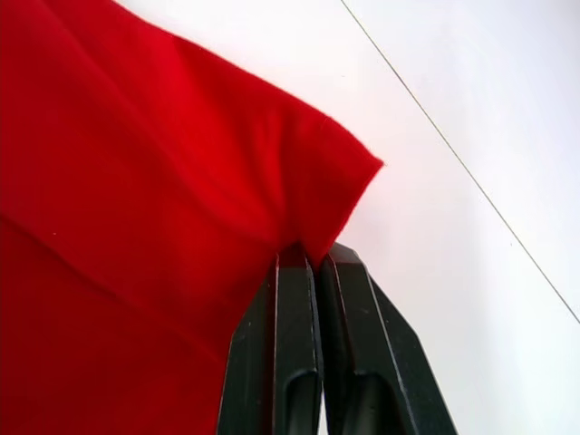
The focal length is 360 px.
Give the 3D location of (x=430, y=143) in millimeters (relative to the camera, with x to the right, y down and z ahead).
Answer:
(70, -35, 177)

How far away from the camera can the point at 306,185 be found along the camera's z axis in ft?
0.305

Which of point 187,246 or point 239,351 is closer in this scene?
point 239,351

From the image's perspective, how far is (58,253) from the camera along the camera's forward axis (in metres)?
0.090

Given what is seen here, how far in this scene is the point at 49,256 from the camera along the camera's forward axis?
0.090 m

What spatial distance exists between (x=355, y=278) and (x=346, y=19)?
0.153 metres

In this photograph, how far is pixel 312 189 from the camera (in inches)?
3.62

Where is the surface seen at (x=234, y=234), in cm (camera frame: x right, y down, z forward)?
(-1.6, 0.5, 9.8)

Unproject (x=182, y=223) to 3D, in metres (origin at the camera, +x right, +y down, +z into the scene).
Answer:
(-0.029, 0.002, 0.096)

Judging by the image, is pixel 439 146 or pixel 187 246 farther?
pixel 439 146

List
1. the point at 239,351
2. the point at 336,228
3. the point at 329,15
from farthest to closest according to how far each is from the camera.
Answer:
the point at 329,15
the point at 336,228
the point at 239,351

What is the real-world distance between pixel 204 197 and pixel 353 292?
5.0 cm

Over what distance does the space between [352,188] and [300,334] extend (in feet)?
0.132

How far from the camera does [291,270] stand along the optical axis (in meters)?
0.072

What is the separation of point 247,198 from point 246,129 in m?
0.020

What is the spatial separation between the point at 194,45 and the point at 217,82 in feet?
0.051

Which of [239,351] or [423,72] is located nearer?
[239,351]

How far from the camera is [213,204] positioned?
0.097 meters

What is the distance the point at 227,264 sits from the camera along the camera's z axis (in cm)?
9.7

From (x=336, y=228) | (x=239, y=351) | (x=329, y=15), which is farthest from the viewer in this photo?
(x=329, y=15)

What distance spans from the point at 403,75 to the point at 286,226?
5.04 inches

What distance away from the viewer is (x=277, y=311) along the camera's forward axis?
6.4 centimetres

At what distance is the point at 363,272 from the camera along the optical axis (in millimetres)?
72
